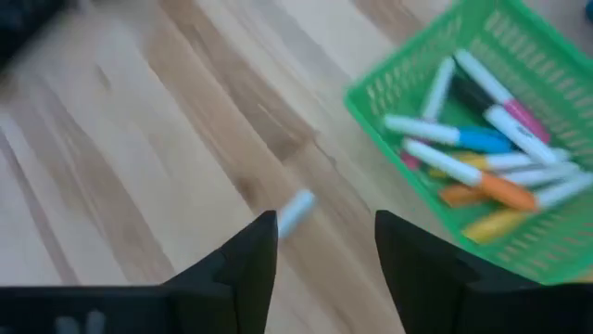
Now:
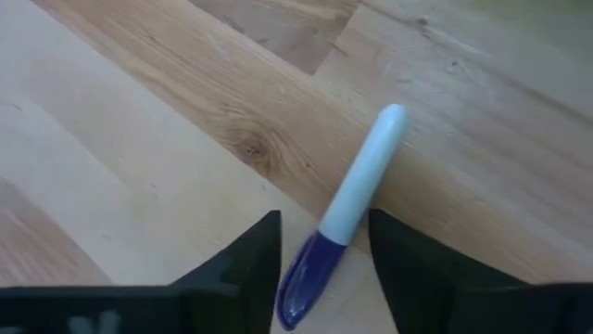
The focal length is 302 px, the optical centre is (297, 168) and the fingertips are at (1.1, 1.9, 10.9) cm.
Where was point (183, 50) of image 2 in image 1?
[228, 131]
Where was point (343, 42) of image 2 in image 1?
[298, 153]
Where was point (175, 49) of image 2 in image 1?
[224, 129]
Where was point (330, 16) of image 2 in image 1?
[295, 139]
